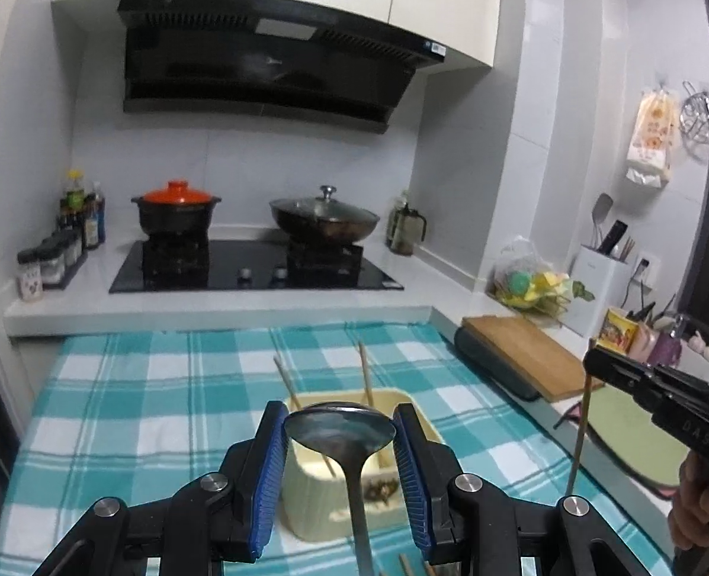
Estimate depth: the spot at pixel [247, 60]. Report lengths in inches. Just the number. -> 34.2
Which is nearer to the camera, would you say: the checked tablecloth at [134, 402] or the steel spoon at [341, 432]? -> steel spoon
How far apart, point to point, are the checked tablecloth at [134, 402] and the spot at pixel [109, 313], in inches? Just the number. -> 9.1
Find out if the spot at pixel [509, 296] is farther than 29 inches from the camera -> Yes.
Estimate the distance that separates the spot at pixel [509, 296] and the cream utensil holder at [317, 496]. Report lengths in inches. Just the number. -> 34.3
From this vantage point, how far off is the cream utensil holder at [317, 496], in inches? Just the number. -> 11.9
